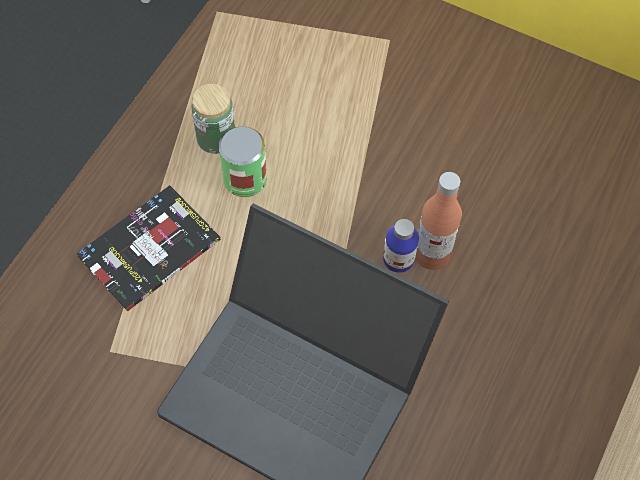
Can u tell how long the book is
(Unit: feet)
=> Roughly 0.6 feet
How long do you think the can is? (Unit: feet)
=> Roughly 0.4 feet
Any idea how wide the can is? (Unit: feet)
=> Roughly 0.2 feet
